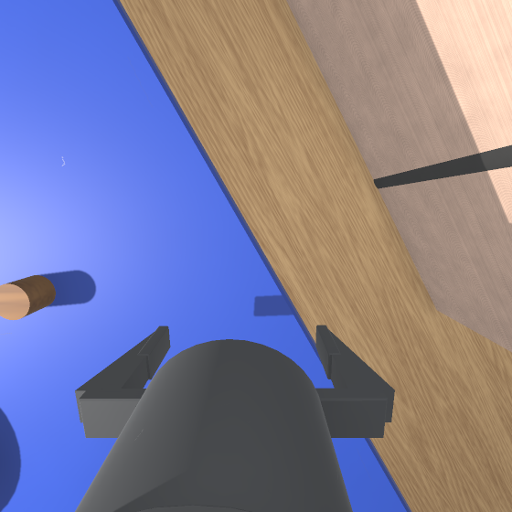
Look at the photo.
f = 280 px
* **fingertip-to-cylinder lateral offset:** 13 centimeters to the left
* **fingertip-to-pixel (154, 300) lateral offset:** 6 centimeters to the left
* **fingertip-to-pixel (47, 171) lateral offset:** 12 centimeters to the left
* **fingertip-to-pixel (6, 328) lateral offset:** 16 centimeters to the left
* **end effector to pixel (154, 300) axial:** 4 centimeters
